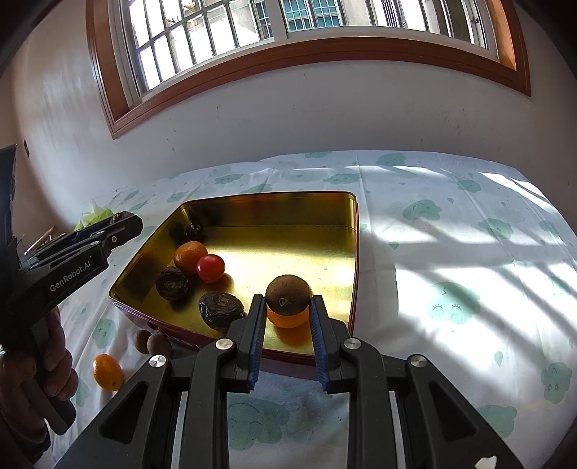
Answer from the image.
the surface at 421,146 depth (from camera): 18.8 in
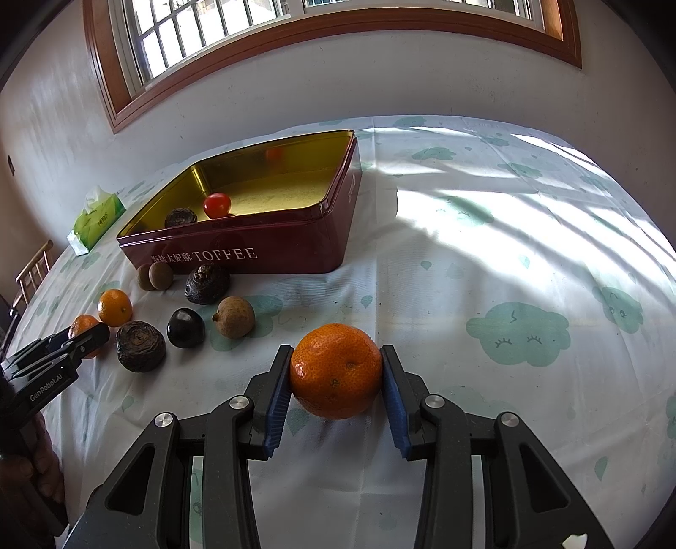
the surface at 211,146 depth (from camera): 25.6 in
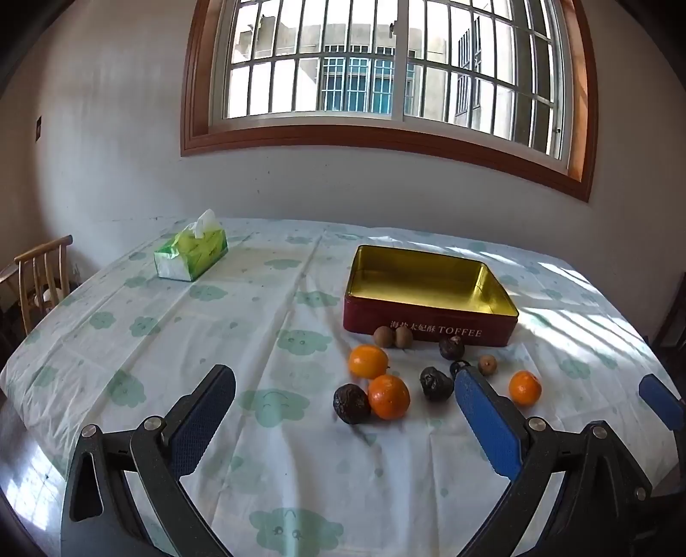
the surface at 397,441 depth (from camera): 7.9 in
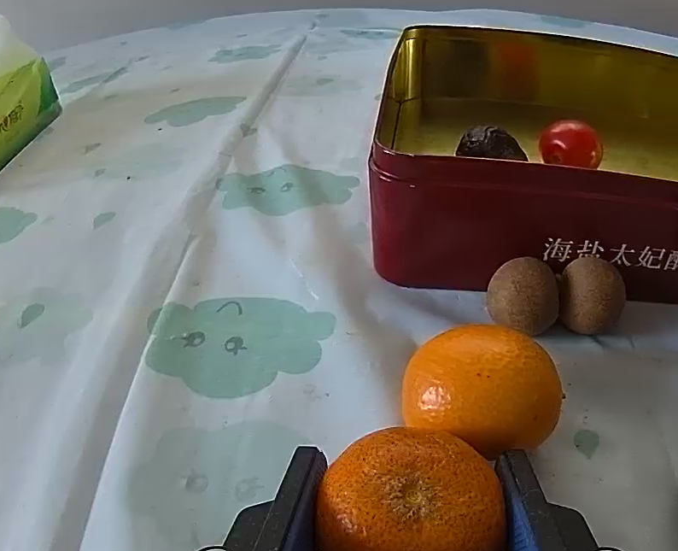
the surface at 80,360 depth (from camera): 6.8 in
